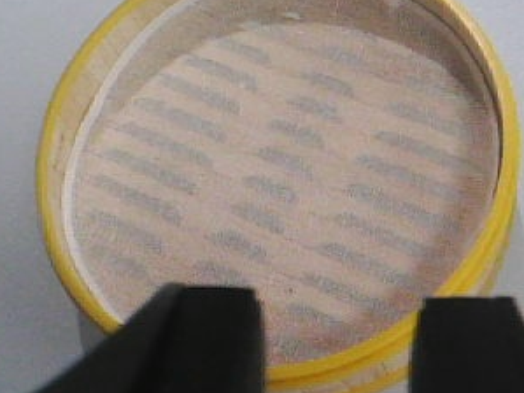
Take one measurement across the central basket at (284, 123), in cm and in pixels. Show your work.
Physical size ≈ 23.1 cm
Opposite edges: (73, 61), (498, 262)
Apparent size = √((498 − 73)² + (262 − 61)²) = 470 px
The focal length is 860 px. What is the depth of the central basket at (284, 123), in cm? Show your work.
Distance from the camera = focal length × physical size / apparent size = 860 × 23.1 / 470 = 42.3 cm
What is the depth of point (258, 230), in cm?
42.5
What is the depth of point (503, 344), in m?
0.104
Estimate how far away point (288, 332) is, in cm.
39.6
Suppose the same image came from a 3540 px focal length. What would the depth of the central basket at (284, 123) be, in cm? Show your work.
Distance from the camera = focal length × physical size / apparent size = 3540 × 23.1 / 470 = 174.0 cm
